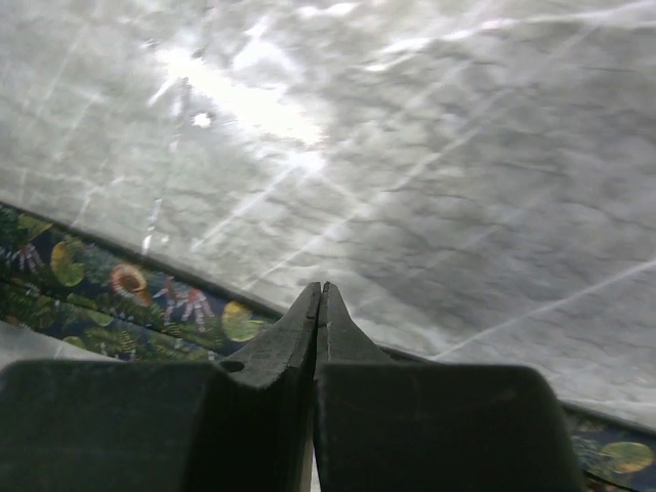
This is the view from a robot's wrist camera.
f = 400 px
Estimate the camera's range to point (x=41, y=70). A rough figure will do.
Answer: 6 in
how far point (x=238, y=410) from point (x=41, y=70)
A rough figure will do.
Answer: 7 in
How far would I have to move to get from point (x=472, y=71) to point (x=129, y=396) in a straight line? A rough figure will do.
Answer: 5 in
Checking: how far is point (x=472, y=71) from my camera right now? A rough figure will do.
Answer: 5 in
